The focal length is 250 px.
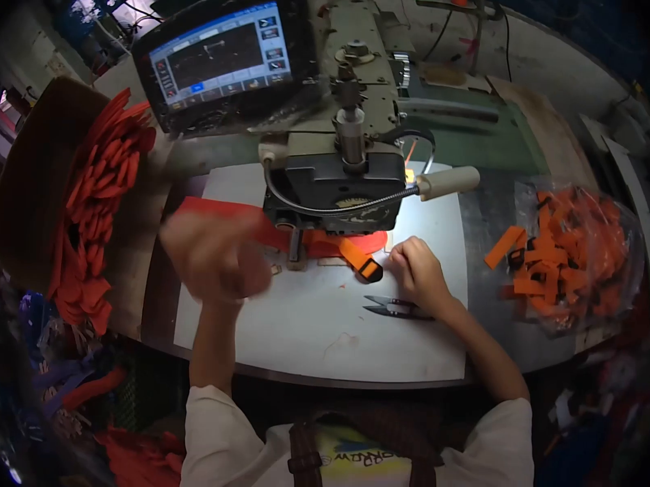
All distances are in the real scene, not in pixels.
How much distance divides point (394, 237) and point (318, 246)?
0.131m

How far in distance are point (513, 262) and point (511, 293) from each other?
6.0 centimetres

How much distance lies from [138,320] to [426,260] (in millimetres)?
597

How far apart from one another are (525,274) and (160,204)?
810 millimetres

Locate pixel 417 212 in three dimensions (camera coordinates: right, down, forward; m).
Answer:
(0.164, -0.056, 0.421)

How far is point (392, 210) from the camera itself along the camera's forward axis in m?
0.246

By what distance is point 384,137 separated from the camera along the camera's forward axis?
0.670 feet

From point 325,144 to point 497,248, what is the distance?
1.218ft

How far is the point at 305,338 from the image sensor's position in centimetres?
38.1

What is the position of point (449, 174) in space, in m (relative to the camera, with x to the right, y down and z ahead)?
(0.109, -0.060, 0.194)

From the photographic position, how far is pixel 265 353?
379 mm

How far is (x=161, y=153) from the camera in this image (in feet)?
1.981

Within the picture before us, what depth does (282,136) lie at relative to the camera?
0.234 m

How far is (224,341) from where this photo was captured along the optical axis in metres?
0.259

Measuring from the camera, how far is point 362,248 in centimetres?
40.4

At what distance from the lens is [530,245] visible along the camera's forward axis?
361 millimetres

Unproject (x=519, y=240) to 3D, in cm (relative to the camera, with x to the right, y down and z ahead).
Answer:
(36.8, -0.6, 36.9)
